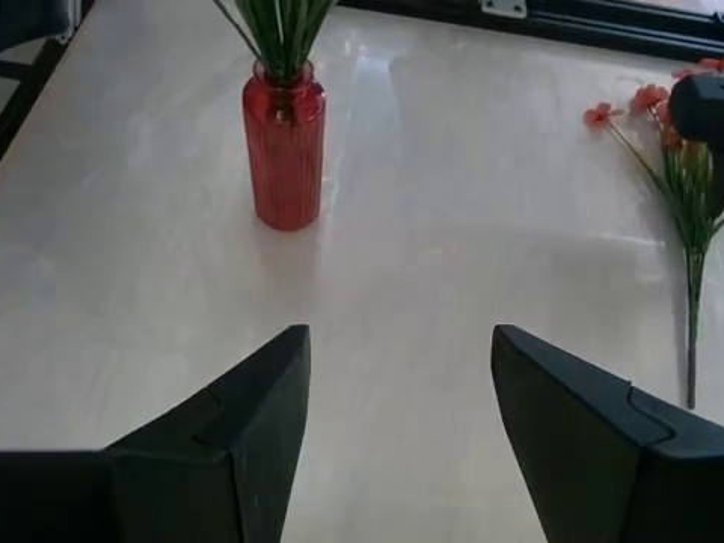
Question: What depth does the camera see point (486,237) at, in cm? Reply in plain English.
Answer: It's about 39.9 centimetres away.

Question: Tell me how far into the scene point (281,441) sits, measured from the camera. Give it in cm. Reply in plain English.
Answer: 7.7 centimetres or so.

Question: What distance is point (617,370) from the camera at, in cm? Reply in plain English.
Answer: Looks like 35.7 centimetres.

